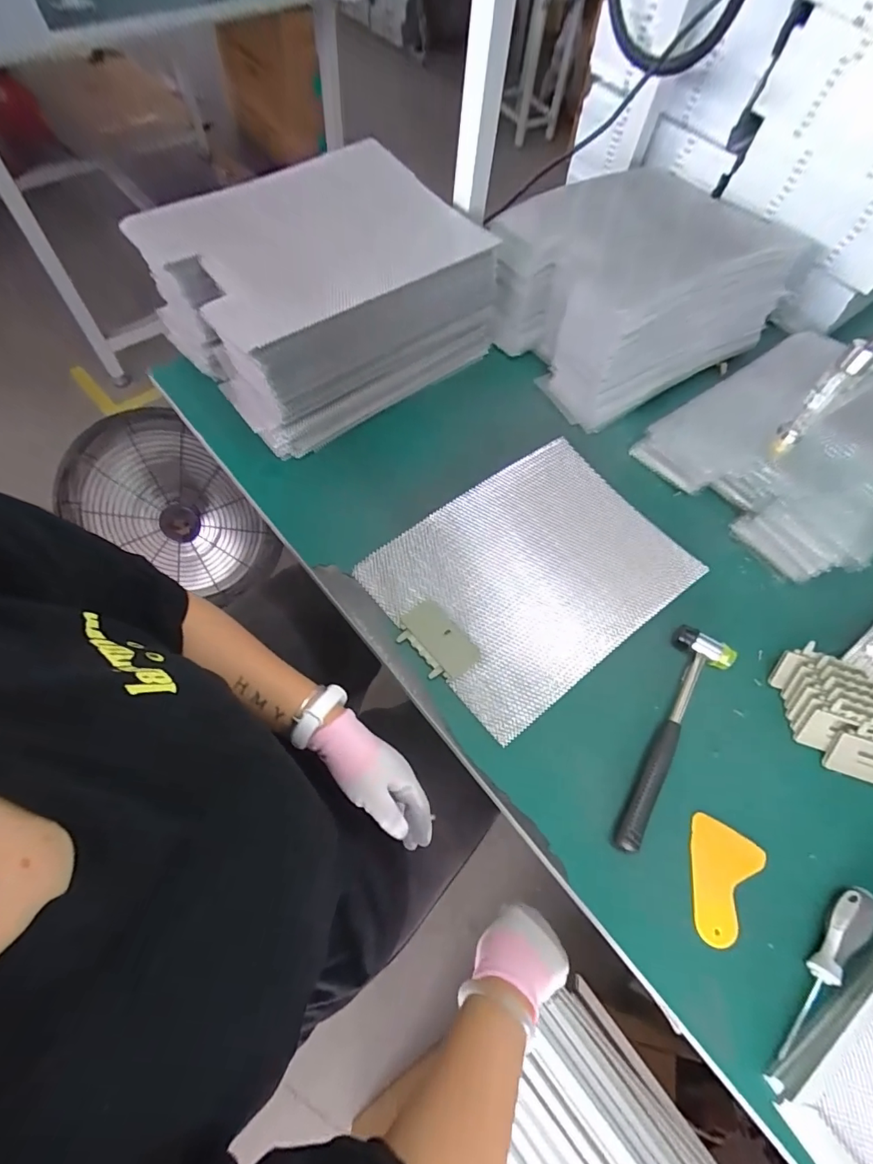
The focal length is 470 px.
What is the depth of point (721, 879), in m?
0.431
